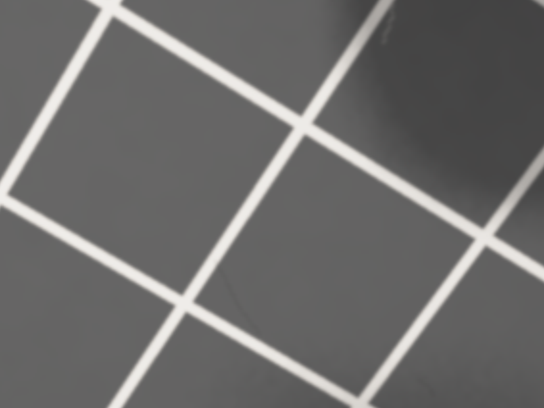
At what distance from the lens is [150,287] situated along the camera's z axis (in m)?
0.231

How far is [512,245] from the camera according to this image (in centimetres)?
23.7

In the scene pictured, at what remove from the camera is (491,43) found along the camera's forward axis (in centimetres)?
22.4

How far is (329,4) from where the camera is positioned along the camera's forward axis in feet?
0.717
